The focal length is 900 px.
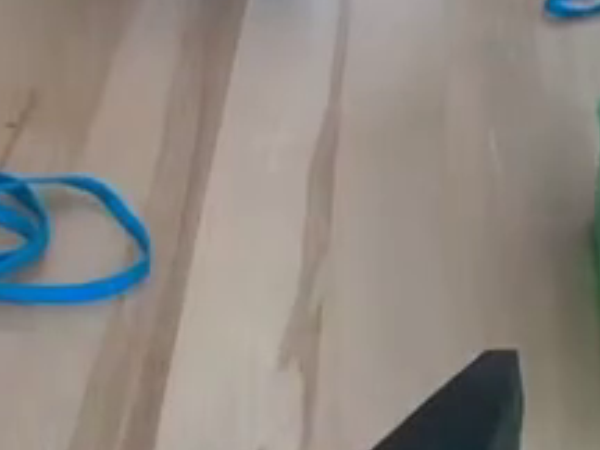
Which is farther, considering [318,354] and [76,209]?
[76,209]

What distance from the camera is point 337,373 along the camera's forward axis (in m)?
0.32

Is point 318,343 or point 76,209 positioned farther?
point 76,209

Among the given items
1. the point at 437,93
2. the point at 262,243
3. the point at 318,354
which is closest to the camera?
the point at 318,354

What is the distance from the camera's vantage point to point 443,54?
42.8cm

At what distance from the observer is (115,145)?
37.5 centimetres

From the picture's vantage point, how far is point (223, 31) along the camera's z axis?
0.42 metres

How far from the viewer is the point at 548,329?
0.33 meters

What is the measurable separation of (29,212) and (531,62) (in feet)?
0.76

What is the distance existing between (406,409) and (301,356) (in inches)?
1.61

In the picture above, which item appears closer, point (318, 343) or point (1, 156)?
point (318, 343)

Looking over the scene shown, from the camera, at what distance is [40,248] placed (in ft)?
1.11

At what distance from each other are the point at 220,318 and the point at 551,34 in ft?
0.76

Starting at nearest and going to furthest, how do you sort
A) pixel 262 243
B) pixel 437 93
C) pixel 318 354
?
pixel 318 354 < pixel 262 243 < pixel 437 93

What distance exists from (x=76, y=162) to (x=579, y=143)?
0.688 feet

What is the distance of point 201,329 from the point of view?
1.063 ft

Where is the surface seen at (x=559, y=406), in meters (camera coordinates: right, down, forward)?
(0.092, 0.065, 0.310)

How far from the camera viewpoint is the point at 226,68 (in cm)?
40.8

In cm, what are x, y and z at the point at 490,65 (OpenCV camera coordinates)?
(9.1, -7.7, 42.7)

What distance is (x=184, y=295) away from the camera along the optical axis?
333 mm

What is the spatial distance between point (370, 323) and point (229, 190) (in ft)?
0.26

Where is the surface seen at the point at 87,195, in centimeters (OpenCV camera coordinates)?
(-7.4, -1.1, 35.8)

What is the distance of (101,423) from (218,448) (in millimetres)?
36
